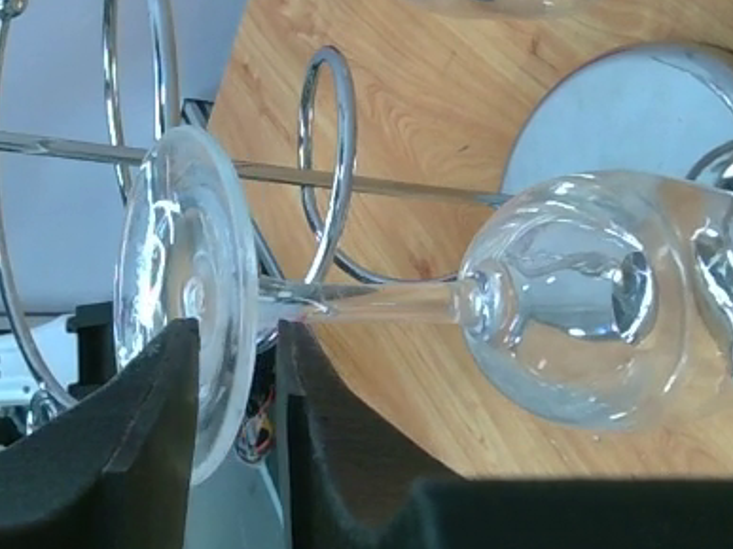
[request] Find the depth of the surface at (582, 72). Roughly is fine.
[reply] 14 inches
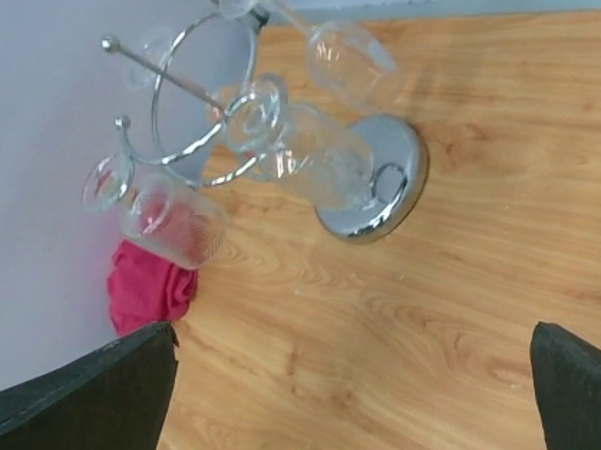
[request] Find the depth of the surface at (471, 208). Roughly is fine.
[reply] 23 inches
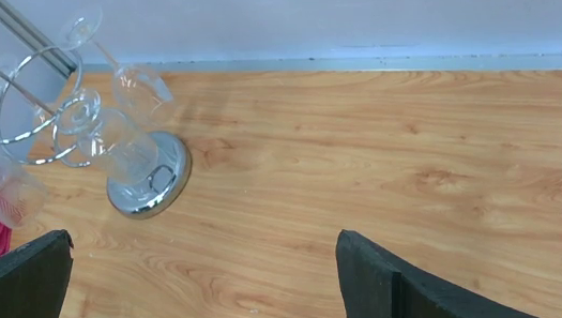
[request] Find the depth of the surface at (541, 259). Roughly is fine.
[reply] 18 inches
